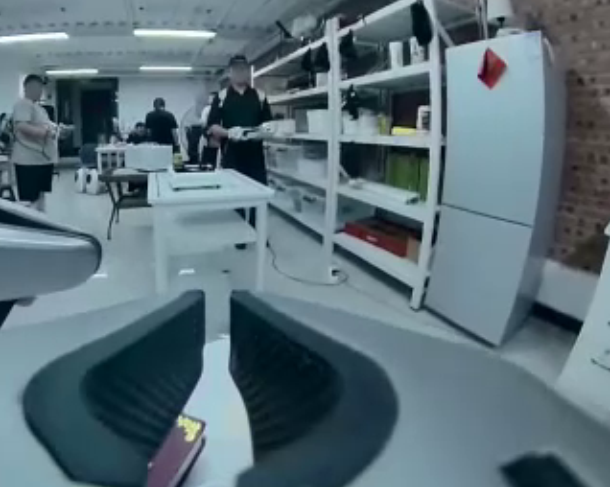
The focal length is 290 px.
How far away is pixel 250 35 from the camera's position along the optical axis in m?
3.850

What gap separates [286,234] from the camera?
3.031m

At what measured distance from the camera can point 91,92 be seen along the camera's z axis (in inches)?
149.58

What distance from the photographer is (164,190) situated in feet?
4.227

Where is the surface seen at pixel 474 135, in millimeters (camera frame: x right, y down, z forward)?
(886, -483, 1376)

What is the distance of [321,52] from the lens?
2147mm

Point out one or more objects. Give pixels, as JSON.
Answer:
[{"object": "booklet", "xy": [171, 459]}]

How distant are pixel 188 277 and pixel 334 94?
184.1 centimetres

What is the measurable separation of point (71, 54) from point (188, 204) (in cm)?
498.8

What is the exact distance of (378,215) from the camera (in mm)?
2870

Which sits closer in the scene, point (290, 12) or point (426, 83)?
point (426, 83)

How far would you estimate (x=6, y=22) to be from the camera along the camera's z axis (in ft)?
6.082

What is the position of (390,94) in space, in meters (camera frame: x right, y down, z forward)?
(0.828, -1.265, 2.409)

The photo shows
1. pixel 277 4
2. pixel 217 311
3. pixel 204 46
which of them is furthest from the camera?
pixel 204 46

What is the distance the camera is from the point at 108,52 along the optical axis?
3.405 meters

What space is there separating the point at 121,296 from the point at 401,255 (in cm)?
198.7

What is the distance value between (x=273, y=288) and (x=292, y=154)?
1.510 m

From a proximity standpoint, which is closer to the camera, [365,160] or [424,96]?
[424,96]
